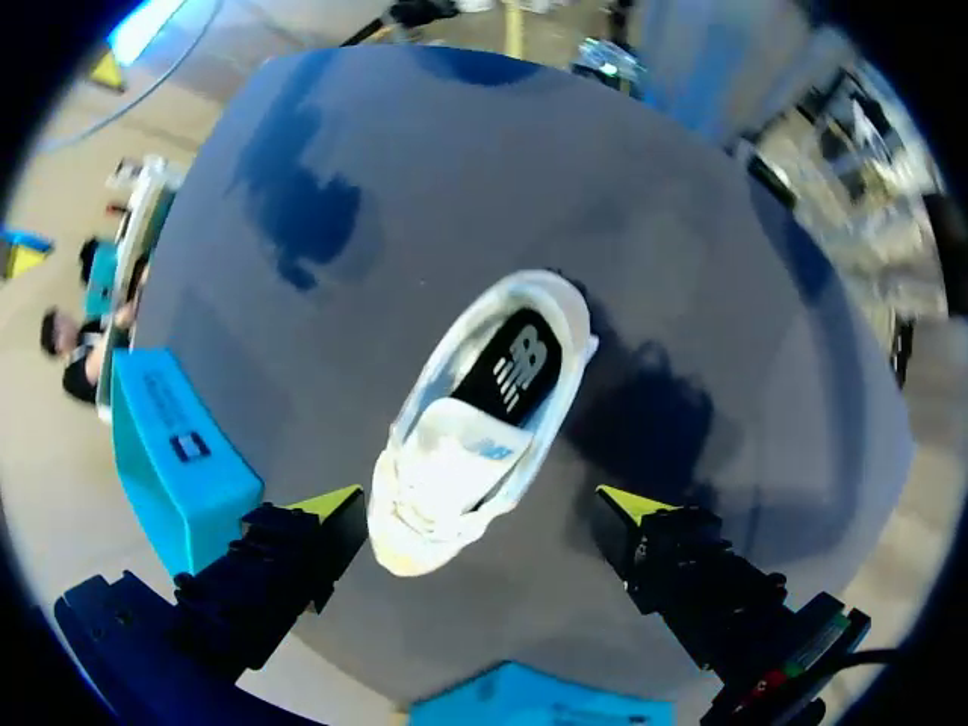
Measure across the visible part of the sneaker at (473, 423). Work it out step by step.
True size: about 8.9 cm
Edge pixels: (412, 389), (542, 461)
Size in pixels = sqrt((542 - 412)^2 + (461 - 389)^2) = 149 px
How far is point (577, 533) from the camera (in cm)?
26.7
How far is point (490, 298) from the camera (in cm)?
18.4
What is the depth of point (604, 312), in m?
0.255
